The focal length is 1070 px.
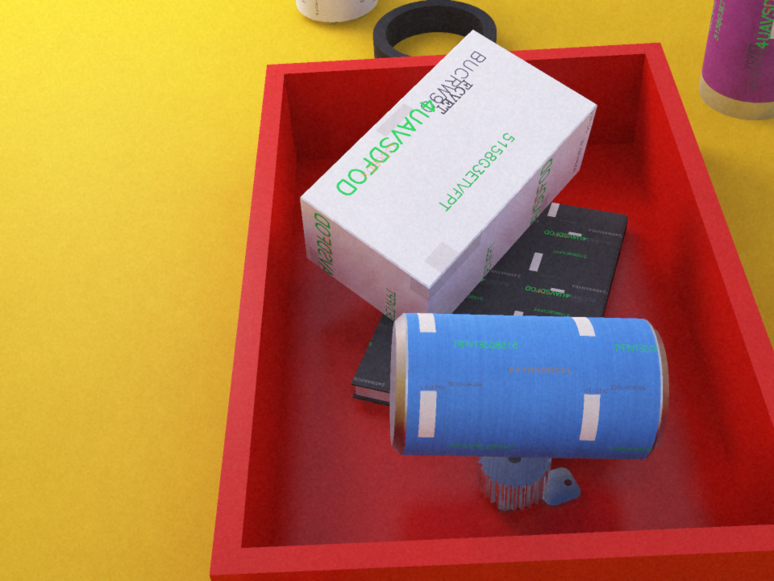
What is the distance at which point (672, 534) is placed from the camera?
445 millimetres

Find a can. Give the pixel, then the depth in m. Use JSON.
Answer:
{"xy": [527, 386], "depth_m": 0.473}

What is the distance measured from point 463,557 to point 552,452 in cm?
7.3

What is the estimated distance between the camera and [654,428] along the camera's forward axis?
479 millimetres

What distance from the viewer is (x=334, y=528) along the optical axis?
540 mm

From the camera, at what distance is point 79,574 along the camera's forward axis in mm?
533

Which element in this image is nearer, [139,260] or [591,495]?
[591,495]

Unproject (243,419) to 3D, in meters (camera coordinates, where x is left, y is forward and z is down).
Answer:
(0.067, 0.501, 0.060)

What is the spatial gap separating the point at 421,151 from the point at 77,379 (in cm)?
23.9

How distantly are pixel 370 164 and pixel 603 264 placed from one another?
16.0 centimetres

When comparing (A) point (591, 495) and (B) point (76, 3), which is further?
(B) point (76, 3)

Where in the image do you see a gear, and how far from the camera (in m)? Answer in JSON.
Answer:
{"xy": [513, 480], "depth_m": 0.527}

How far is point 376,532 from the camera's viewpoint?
1.761 feet

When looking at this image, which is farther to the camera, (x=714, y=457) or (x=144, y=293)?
(x=144, y=293)

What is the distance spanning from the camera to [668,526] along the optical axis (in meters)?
0.530

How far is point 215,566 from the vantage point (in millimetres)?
446

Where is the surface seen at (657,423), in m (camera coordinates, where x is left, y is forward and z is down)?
(-0.120, 0.477, 0.059)

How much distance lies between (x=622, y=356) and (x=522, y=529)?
0.365ft

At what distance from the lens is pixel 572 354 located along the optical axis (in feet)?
1.569
